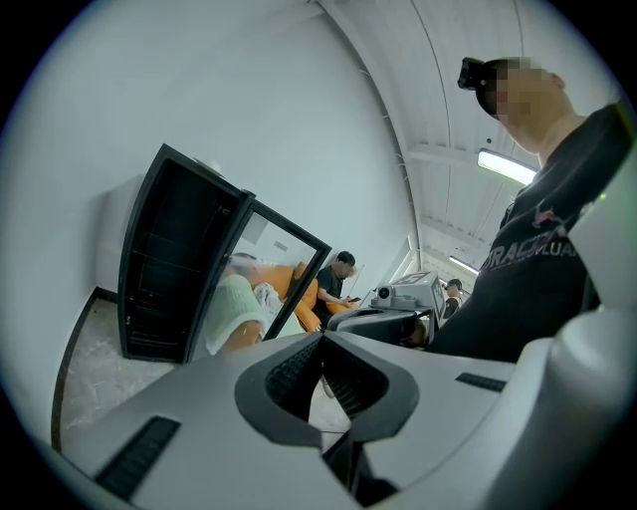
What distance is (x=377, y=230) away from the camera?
7.122 feet

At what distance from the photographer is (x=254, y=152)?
856 millimetres

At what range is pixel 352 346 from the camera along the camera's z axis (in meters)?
0.081

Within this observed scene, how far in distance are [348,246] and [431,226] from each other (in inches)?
88.60

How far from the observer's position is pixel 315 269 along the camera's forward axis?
60.7cm

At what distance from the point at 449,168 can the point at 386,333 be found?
2.589 metres

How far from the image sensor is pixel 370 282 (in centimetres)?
272.0

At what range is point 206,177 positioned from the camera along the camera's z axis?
421mm

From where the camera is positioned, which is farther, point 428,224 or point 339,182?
point 428,224

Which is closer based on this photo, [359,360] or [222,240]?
[359,360]

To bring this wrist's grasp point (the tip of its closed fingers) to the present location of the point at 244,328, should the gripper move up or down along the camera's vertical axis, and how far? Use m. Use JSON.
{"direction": "down", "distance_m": 0.298}

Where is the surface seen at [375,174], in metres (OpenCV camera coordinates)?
(0.699, -1.014, 1.693)

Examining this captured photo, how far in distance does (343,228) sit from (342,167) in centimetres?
65.9

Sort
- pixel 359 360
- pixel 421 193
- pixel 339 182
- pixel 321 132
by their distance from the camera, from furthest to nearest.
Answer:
pixel 421 193, pixel 339 182, pixel 321 132, pixel 359 360

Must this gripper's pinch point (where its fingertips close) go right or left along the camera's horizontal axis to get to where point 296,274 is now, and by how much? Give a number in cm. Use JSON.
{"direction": "left", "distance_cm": 10.7}

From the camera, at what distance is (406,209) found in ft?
8.427

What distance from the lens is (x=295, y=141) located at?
0.991 m

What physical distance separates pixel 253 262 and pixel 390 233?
8.023ft

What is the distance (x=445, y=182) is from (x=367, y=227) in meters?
1.517

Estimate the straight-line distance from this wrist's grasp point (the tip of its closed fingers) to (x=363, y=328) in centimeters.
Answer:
3.7

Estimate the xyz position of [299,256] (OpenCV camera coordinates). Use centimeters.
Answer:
(-8.7, 0.5, 61.6)

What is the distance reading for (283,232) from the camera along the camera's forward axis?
1.915ft

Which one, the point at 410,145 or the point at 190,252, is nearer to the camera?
the point at 190,252

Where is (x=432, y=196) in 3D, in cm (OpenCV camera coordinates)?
(204.9, -107.1, 226.4)

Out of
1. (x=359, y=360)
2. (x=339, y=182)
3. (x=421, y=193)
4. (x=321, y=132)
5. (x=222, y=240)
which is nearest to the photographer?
(x=359, y=360)

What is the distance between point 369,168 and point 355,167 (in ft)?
0.852

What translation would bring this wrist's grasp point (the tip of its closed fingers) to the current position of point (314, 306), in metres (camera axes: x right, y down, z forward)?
(-0.067, 0.452, 1.330)
